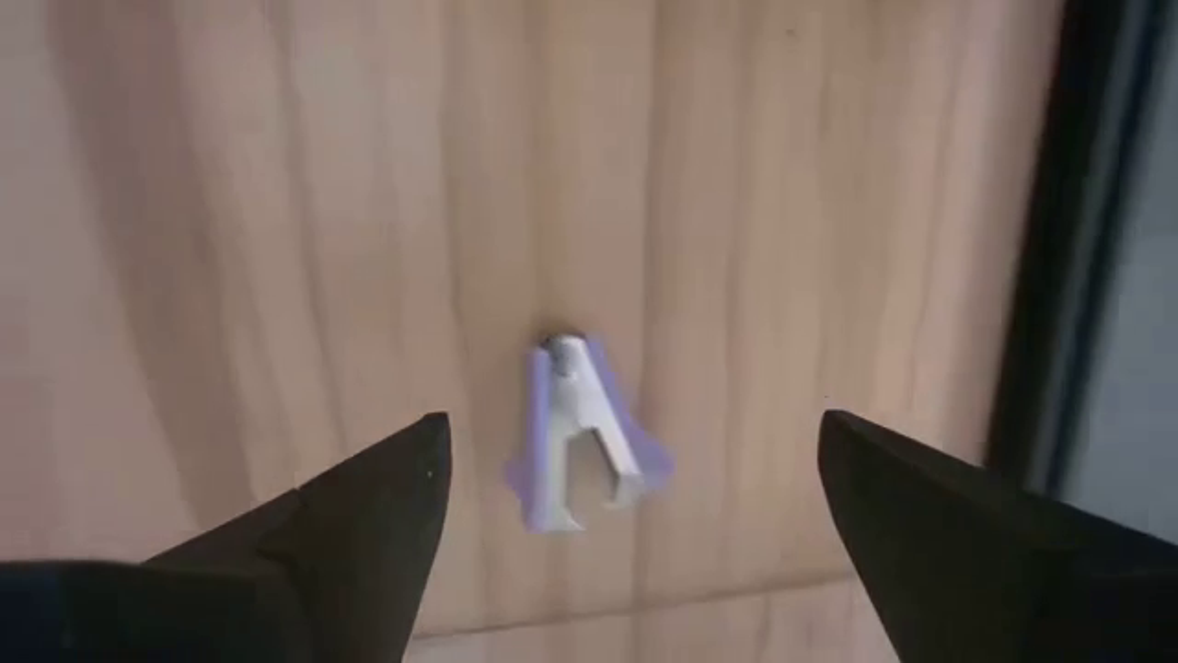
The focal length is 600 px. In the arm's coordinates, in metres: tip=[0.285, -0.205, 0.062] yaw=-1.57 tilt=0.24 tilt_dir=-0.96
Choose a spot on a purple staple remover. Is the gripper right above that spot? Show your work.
Purple staple remover: pixel (578, 404)
Spot straight below the gripper: (577, 352)
Gap right in the image ≈ 0.000 m
Gap up in the image ≈ -0.015 m
Image right, in the arm's axes = (cos(yaw), sin(yaw)) = (cos(-1.57), sin(-1.57)) = (0.001, -1.000)
Image up, in the arm's axes = (-sin(yaw), cos(yaw)) = (1.000, 0.001)
Move = gap right × image right + gap up × image up = 0.000 × (0.001, -1.000) + (-0.015) × (1.000, 0.001) = (-0.015, 0.000) m
Goal = tip + move = (0.285, -0.205) + (-0.015, 0.000) = (0.270, -0.205) m
Distance to move = √((-0.015)² + 0.000²) = 0.015 m
Lined up (within 0.02 m)? 0.015 < 0.02, so yes
